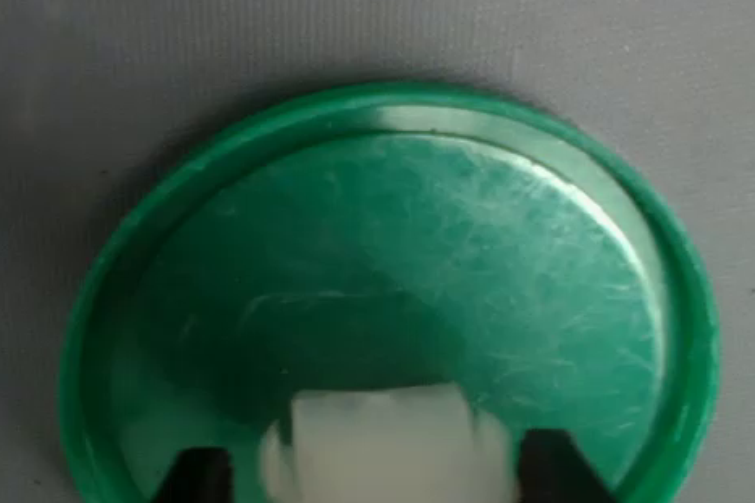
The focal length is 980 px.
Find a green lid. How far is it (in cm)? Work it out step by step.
Pixel: (476, 227)
Edge pixels: (62, 358), (718, 358)
Size in pixels = 718 − 62 = 656 px
Real size ≈ 8.4 cm
Distance from the camera = focal length × real size ÷ size in pixels = 980 × 8.4 ÷ 656 = 12.5 cm
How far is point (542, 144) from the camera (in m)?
0.117
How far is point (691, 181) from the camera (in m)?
0.125
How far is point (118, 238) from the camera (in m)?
0.116
